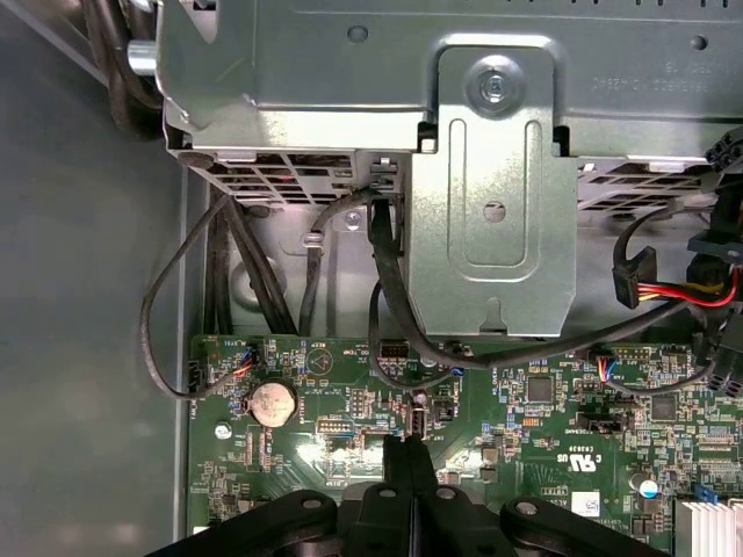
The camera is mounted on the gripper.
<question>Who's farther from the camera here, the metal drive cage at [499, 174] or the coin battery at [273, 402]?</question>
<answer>The coin battery</answer>
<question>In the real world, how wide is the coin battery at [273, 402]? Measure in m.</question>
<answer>0.020 m</answer>
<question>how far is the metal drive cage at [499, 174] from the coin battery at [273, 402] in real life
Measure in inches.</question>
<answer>5.5 in</answer>
